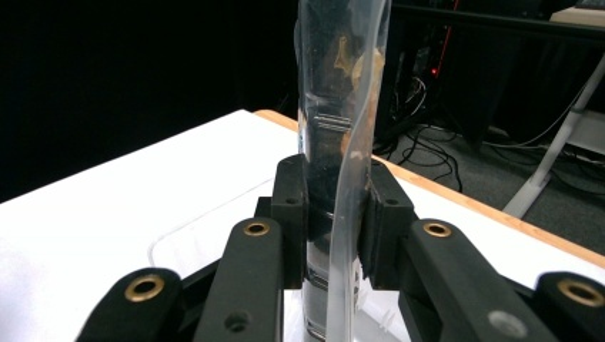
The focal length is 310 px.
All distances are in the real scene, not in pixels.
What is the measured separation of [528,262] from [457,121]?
1569 millimetres

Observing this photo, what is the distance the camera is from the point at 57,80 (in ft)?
2.65

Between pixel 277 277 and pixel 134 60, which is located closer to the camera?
pixel 277 277

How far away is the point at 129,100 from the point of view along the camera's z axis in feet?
3.12

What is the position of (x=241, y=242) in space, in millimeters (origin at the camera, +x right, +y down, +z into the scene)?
(-13, 16, 68)

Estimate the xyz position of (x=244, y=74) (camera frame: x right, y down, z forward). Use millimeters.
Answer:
(-230, -395, 1258)

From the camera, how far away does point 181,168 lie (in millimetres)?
412

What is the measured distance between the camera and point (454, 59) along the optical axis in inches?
67.19

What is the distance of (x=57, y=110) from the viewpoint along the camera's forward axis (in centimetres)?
82.8

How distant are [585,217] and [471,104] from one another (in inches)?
26.32

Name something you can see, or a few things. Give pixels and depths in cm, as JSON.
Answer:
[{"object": "bag", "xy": [341, 91], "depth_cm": 7.5}]

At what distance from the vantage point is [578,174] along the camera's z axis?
57.90 inches

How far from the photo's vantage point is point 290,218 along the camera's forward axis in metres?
0.08

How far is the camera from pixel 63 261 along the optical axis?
29.1cm

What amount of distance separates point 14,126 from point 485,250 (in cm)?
104.3

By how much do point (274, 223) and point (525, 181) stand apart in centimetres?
168.5

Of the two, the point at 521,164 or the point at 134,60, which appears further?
the point at 521,164

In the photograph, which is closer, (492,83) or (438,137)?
(492,83)
